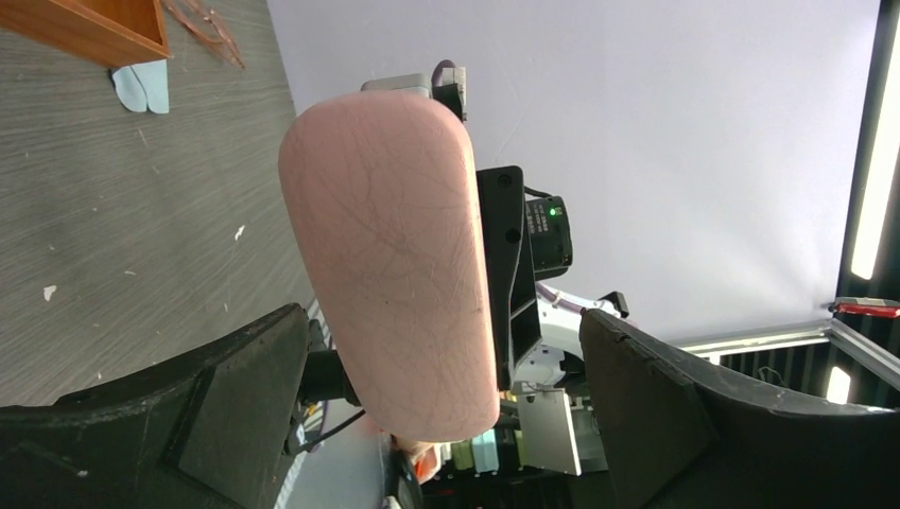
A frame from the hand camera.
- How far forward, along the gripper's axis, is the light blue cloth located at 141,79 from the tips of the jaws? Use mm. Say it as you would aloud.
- Two hundred sixty-one millimetres
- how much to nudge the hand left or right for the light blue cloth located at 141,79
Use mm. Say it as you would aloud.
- Left by two hundred forty-five millimetres
